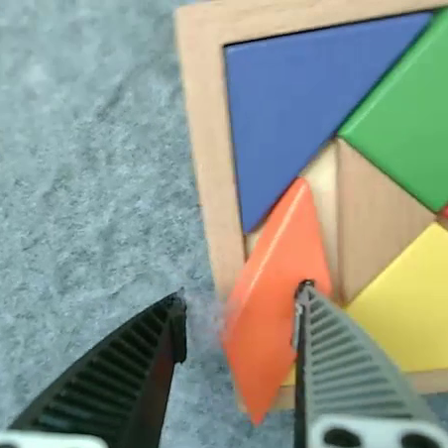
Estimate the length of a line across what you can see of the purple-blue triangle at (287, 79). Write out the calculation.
True span ≈ 3.0 cm
Edges: (244, 42), (340, 124)
Span in the image = √((340 − 244)² + (124 − 42)²) = 126 px
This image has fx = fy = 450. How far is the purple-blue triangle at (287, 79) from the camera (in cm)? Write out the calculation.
Depth = focal length × true span / span in the image = 450 × 3.0 / 126 = 10.7 cm
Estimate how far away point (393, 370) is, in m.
0.090
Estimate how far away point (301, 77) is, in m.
0.106
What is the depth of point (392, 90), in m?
0.104
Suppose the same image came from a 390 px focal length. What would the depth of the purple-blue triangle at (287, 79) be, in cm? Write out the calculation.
Depth = focal length × true span / span in the image = 390 × 3.0 / 126 = 9.3 cm
